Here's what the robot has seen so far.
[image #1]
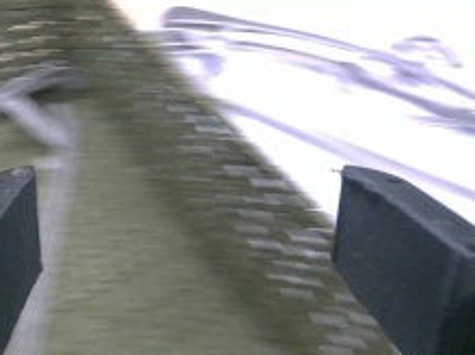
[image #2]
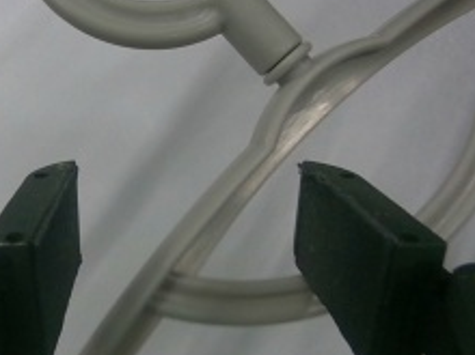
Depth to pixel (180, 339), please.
15.9 cm.
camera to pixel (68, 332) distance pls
15.5 cm.
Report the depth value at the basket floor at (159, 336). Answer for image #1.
25.7 cm.
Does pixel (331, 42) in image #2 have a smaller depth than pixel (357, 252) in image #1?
No.
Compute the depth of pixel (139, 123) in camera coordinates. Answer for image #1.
29.4 cm.
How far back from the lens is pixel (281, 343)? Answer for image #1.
25.8 cm.
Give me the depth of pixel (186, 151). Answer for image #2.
19.2 cm.
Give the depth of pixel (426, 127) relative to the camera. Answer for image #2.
21.1 cm.
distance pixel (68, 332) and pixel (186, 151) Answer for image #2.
8.3 cm.
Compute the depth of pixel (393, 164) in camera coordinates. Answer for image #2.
20.1 cm.
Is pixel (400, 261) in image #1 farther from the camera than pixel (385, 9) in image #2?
No.
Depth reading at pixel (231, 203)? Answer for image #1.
24.4 cm.
